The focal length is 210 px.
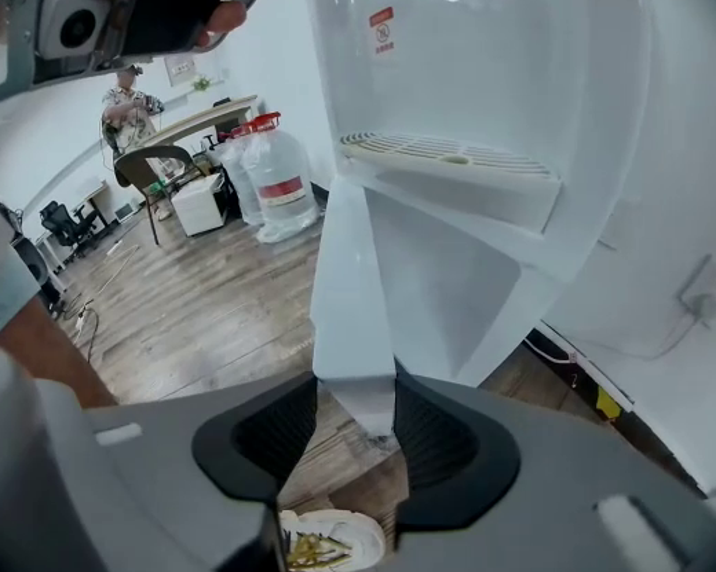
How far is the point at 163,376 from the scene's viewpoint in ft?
1.539

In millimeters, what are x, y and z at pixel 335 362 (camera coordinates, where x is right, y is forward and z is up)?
(-12, 106, -40)

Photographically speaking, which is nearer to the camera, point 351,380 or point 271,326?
point 351,380

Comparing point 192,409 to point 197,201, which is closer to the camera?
point 192,409

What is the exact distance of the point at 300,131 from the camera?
3.122 ft

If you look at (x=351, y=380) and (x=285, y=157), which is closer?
(x=351, y=380)

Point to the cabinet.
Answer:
(467, 288)

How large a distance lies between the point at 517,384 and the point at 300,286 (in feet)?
2.124

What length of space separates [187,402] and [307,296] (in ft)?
1.925

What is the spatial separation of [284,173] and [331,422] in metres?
0.849

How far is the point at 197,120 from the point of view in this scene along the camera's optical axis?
1094 mm

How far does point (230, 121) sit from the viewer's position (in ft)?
7.606

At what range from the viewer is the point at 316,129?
822mm

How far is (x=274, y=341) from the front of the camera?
53.6 cm

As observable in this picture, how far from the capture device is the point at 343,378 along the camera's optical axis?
103 mm

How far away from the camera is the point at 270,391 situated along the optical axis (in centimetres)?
8.1

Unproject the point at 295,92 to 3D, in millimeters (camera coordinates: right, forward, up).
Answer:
(-299, 758, 947)

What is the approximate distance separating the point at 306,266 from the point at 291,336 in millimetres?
288
